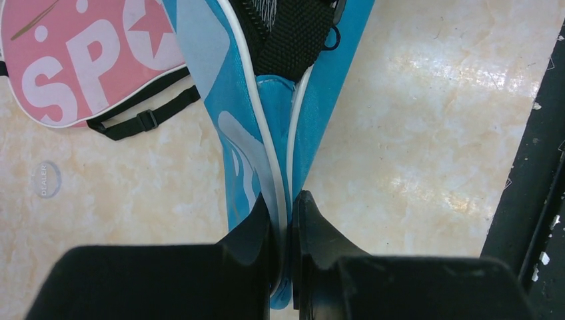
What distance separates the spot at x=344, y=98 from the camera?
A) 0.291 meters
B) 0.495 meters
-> A
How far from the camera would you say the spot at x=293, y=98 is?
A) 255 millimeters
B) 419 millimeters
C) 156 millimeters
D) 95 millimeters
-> D
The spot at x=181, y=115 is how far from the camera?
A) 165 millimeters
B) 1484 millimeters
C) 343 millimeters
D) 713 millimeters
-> C
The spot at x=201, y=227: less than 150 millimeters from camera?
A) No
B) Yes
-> A
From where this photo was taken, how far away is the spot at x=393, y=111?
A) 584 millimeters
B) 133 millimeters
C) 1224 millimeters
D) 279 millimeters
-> D
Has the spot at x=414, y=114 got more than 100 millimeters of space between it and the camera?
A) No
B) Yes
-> B
